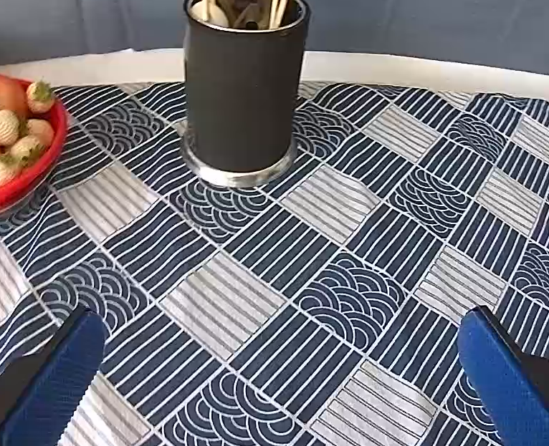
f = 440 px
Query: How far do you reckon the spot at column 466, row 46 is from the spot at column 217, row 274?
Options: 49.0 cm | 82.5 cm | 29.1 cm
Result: 49.0 cm
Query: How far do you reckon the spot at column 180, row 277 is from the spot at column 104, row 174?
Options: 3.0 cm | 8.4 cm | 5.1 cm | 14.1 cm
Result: 14.1 cm
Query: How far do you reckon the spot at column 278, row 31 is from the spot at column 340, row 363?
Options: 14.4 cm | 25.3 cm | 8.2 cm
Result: 25.3 cm
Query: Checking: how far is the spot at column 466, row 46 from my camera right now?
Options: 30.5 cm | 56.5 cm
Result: 56.5 cm
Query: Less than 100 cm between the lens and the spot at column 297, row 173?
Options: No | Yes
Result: Yes
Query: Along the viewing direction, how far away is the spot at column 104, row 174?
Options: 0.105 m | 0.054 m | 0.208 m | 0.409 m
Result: 0.409 m
